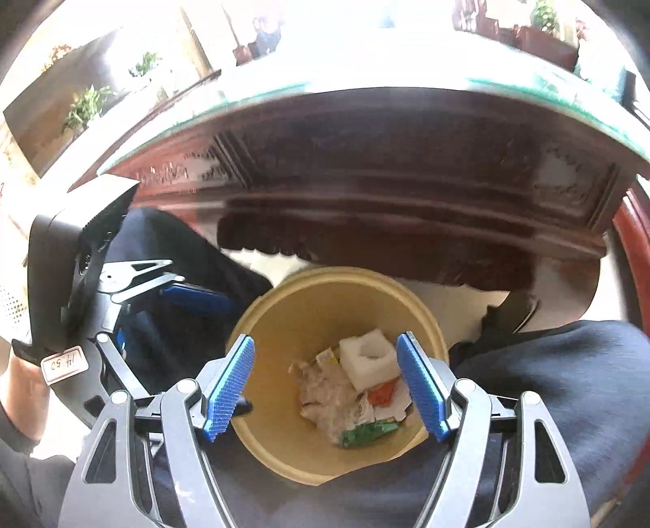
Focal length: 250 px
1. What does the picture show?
A two-fingered gripper with blue pads is held over a round tan bin of rubbish, between a seated person's legs and in front of a dark carved wooden table.
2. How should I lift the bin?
Grip it firmly by the rim and keep it upright so nothing spills out.
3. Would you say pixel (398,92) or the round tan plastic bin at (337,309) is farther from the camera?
That's the round tan plastic bin at (337,309).
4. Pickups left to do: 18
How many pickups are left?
18 pickups
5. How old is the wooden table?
I can't tell its age from a photo.
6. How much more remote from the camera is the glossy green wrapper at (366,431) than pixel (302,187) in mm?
Roughly 106 mm.
